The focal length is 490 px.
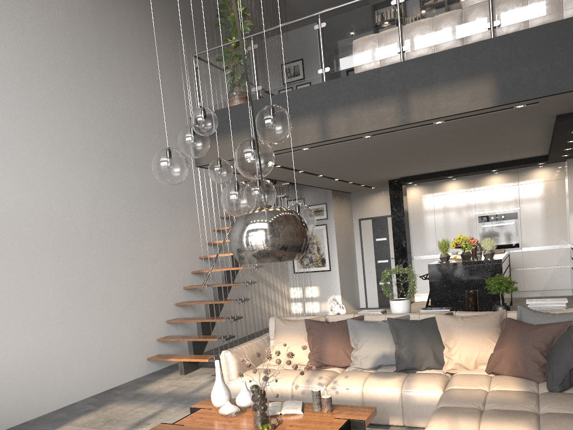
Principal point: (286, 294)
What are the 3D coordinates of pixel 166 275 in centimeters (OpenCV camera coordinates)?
(-177, -29, 723)

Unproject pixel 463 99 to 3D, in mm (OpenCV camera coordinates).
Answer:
(1658, -1834, 4601)

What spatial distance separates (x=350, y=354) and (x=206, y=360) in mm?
2404

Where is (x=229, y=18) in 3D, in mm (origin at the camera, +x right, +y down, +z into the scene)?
(-669, -3217, 5712)

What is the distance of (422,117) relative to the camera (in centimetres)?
478

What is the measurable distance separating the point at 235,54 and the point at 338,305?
10.3ft

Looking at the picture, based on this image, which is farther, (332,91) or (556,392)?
(332,91)

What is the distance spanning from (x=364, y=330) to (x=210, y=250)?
171 inches

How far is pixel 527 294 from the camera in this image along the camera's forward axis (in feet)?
29.1

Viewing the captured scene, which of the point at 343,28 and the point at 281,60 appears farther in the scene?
the point at 281,60

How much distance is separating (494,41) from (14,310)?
5359 millimetres

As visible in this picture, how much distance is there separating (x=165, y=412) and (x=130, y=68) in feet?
15.6

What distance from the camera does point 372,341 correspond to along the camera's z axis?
4.45 m

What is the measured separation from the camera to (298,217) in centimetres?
189

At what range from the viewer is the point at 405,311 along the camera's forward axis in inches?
196

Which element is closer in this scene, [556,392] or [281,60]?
[556,392]

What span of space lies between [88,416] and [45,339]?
3.36 feet

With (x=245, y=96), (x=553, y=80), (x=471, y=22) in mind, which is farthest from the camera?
(x=245, y=96)

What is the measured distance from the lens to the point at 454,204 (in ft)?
30.2

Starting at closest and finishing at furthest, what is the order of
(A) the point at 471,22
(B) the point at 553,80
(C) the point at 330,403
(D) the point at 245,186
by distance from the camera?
(D) the point at 245,186, (C) the point at 330,403, (B) the point at 553,80, (A) the point at 471,22

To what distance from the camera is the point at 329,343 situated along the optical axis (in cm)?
463

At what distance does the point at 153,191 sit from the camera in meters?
7.06

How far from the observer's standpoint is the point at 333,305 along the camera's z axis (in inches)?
211
